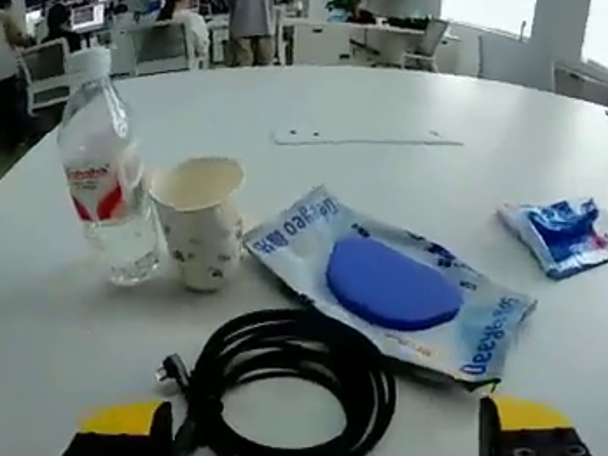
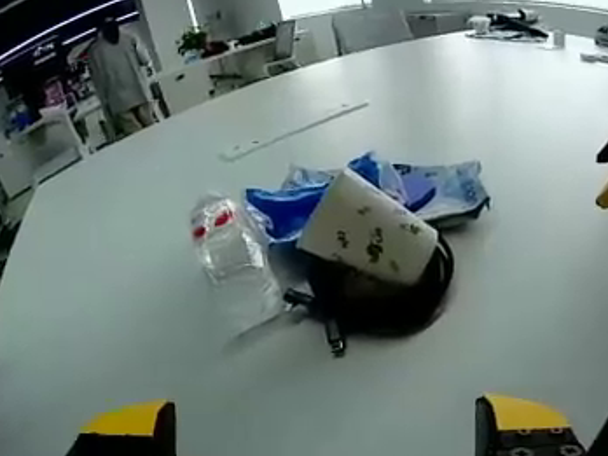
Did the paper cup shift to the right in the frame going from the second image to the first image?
No

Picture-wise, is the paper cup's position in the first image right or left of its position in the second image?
Left

